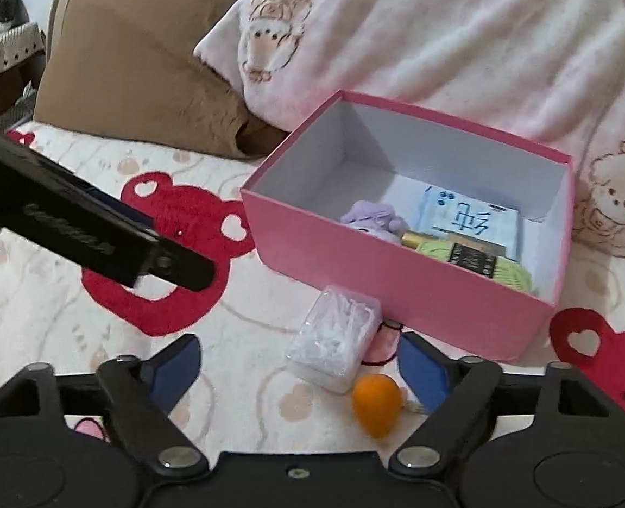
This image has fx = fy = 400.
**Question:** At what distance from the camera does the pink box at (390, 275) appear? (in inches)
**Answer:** 13.0

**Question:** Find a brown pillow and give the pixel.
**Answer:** (140, 52)

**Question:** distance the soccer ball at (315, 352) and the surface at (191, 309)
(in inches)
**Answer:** soccer ball not found

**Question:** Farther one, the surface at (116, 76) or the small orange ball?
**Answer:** surface at (116, 76)

